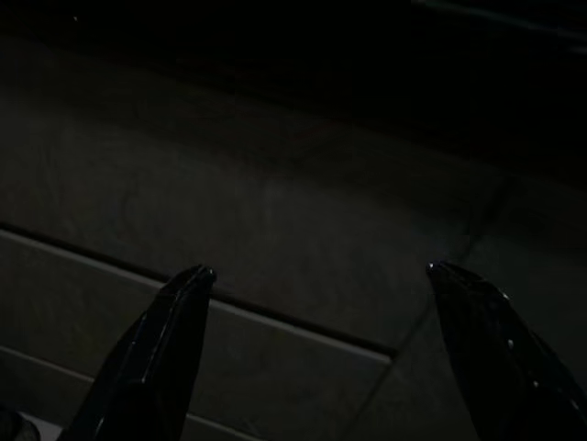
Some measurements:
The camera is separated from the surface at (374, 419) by 388 mm.
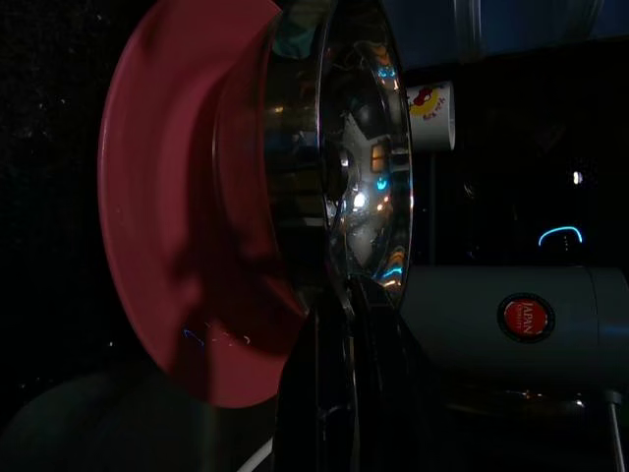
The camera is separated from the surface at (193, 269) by 164 mm.
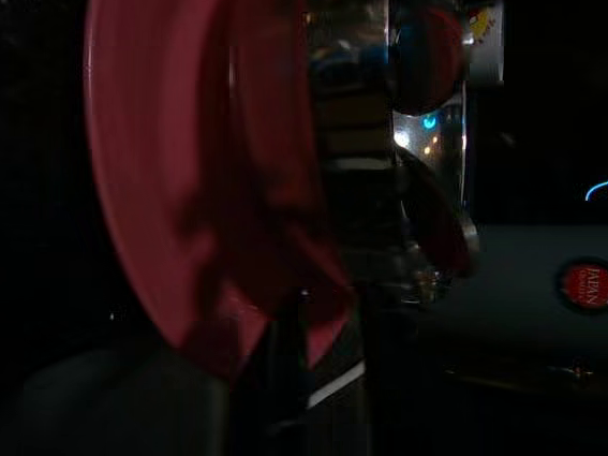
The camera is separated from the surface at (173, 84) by 129 mm.
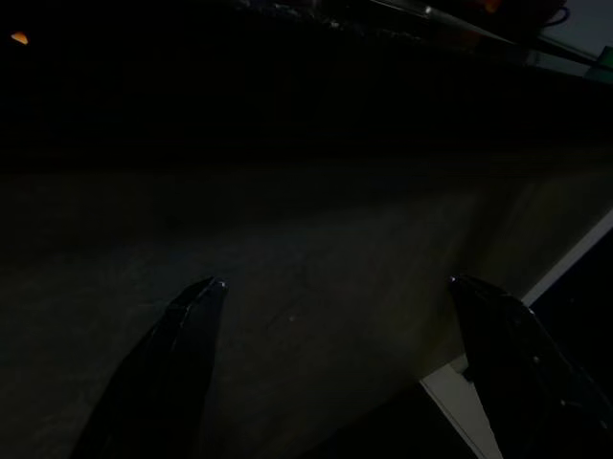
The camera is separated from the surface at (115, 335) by 201 mm.
